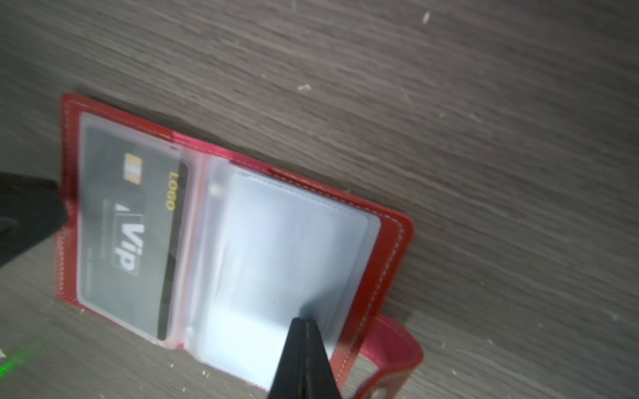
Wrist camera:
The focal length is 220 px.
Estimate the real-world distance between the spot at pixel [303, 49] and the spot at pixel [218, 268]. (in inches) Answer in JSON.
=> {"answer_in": 3.4}
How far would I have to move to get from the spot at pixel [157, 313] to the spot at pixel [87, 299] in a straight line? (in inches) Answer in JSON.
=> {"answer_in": 1.7}
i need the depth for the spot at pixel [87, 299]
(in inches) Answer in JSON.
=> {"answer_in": 4.5}
